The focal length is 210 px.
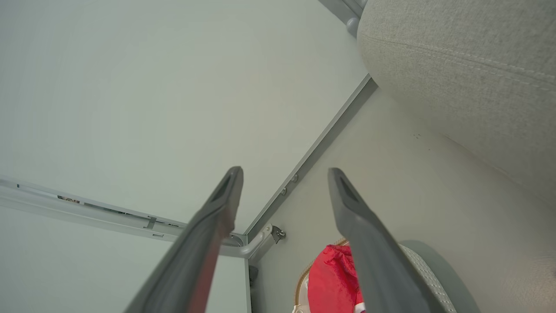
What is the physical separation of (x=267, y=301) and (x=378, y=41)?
36.03 inches

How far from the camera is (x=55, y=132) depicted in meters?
0.618

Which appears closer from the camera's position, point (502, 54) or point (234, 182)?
point (234, 182)

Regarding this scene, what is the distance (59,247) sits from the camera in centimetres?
60.0

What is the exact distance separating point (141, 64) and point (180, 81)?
0.100 meters

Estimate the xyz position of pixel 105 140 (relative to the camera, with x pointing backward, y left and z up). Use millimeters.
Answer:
(-661, 537, 48)

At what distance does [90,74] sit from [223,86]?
344 mm

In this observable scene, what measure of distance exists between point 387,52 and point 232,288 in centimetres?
87.1

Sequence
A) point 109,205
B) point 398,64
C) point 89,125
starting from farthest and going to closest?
point 109,205 > point 89,125 > point 398,64

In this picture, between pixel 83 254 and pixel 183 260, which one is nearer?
pixel 183 260

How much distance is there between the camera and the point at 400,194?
529 millimetres

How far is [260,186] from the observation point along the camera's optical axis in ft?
2.896

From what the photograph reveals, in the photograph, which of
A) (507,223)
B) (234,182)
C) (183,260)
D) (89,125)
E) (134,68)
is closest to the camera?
(183,260)

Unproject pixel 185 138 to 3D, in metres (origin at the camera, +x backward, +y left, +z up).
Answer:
(-0.707, 0.303, 0.059)

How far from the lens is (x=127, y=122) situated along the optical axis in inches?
25.25

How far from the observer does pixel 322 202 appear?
2.499 ft

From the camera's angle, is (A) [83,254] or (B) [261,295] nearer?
(A) [83,254]

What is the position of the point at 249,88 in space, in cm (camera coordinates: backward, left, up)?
(-65.1, 8.2, 20.6)

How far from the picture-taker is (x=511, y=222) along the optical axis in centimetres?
34.2

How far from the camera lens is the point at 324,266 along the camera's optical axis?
0.433 meters

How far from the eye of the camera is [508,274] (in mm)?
322

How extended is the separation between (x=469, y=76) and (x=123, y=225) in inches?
38.41

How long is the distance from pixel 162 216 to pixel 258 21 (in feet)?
2.663
